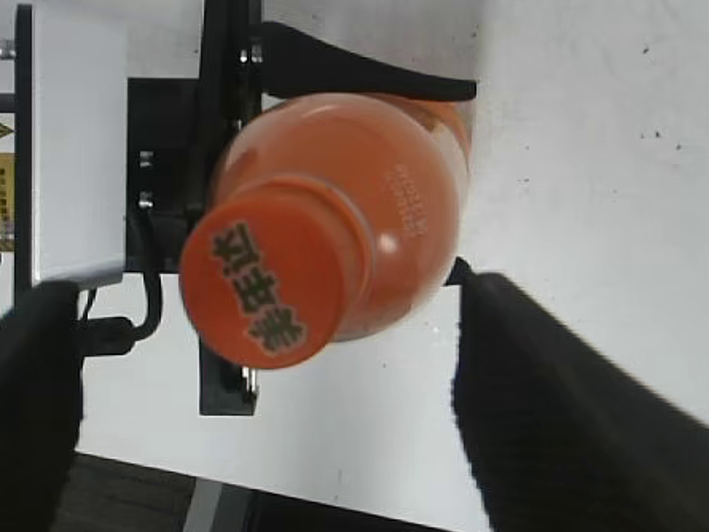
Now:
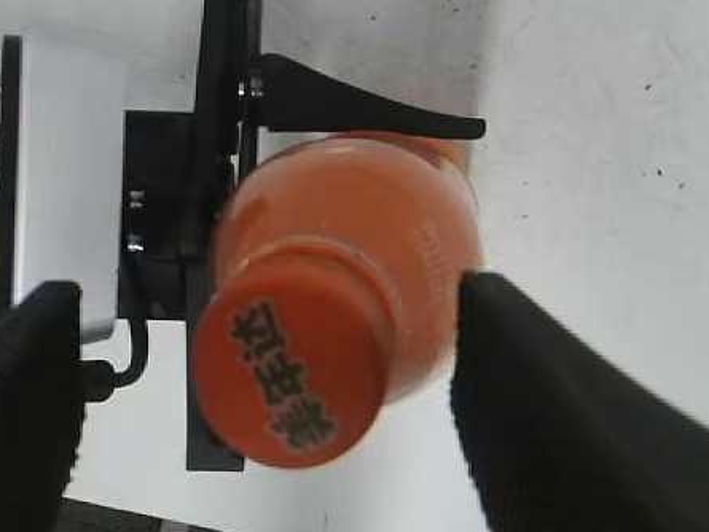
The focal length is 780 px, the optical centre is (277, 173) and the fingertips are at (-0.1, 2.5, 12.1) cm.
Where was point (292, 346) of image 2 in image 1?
[265, 262]
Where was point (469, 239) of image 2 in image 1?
[444, 182]
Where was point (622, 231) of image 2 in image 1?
[621, 193]
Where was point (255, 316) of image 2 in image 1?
[233, 236]
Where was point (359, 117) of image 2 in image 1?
[354, 79]
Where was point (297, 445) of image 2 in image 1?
[272, 348]
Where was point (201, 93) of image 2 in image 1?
[205, 60]
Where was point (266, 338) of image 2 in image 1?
[242, 255]
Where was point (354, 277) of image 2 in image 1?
[326, 207]
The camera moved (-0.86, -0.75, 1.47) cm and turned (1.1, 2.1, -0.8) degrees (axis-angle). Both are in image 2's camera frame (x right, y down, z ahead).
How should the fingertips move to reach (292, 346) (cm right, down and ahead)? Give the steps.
Match in image 1: (265, 262)
Lens distortion: small
Corrected for the turn = (265, 262) rotated by (-1.1, -2.1, 0.8) degrees = (235, 277)
Disparity in y = 277 - 346 = -69 px
Pixels from centre = 277 - 173 = 104 px
Depth = (focal length · move down - pixels from centre · move ahead) / disparity = (780 · (-0.75) - 104 · 1.47) / (-69) = (-585 - 152.88) / (-69) = -737.88 / (-69) = 10.7 cm
Right of the camera = (x - centre x) · depth / focal length = (292 - 277) · 10.7 / 780 = 0.2 cm
Down from the camera = (y - centre y) · depth / focal length = (346 - 173) · 10.7 / 780 = 2.4 cm
Offset = (right, down, depth) - fingertips = (0.2, 2.4, 10.7) - (-0.1, 2.5, 12.1) = (0.3, -0.1, -1.4) cm
If I closed now, would that point be between the fingertips? yes
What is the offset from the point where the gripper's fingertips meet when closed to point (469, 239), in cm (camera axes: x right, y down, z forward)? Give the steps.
Match in image 1: (444, 182)
Lens distortion: small
Corrected for the turn = (444, 182) rotated by (-1.1, -2.1, 0.8) degrees = (414, 199)
Disparity in x = 414 - 469 = -55 px
Pixels from centre = 414 - 277 = 137 px
Depth = (focal length · move right - pixels from centre · move ahead) / disparity = (780 · (-0.86) - 137 · 1.47) / (-55) = (-670.8 - 201.39) / (-55) = -872.19 / (-55) = 15.9 cm
Right of the camera = (x - centre x) · depth / focal length = (469 - 277) · 15.9 / 780 = 3.9 cm
Down from the camera = (y - centre y) · depth / focal length = (239 - 173) · 15.9 / 780 = 1.3 cm
Offset = (right, down, depth) - fingertips = (3.9, 1.3, 15.9) - (-0.1, 2.5, 12.1) = (4.0, -1.2, 3.8) cm
If I closed now, would that point be between the fingertips? no
